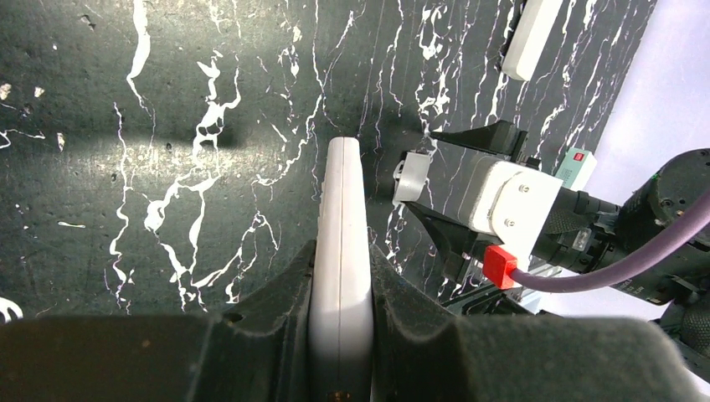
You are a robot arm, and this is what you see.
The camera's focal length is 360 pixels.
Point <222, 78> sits 21.8 centimeters from the camera.
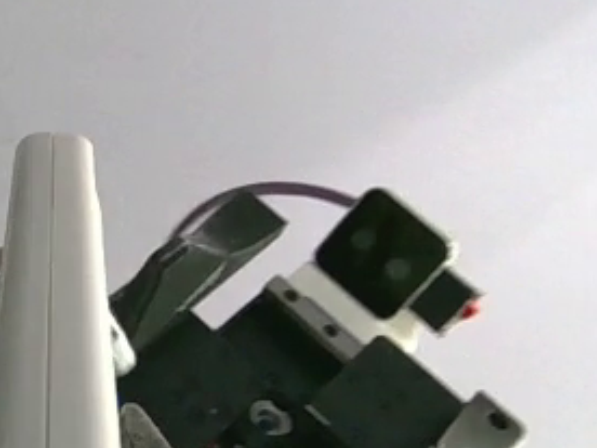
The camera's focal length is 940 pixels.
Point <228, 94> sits 76.6 centimeters from the camera.
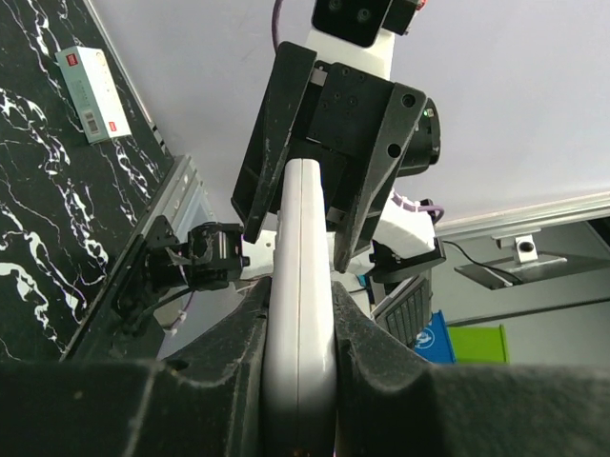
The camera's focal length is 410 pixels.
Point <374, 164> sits 22.2 centimeters from the camera.
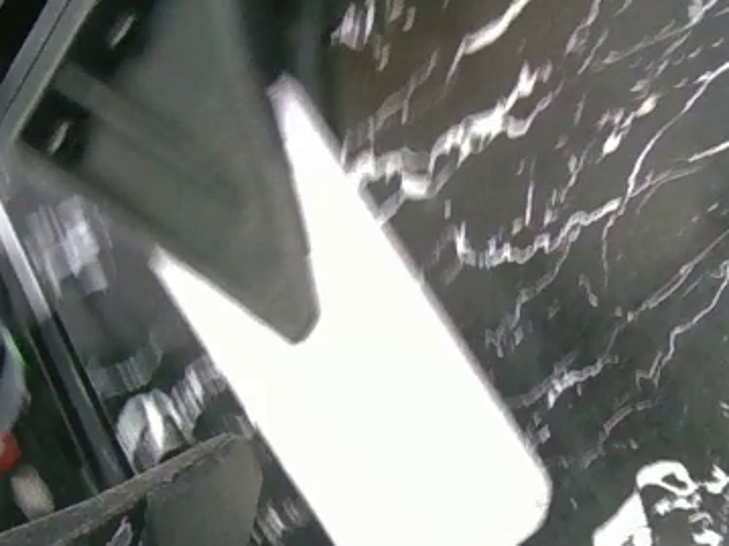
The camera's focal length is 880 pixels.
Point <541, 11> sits 42.1 centimeters from the camera.
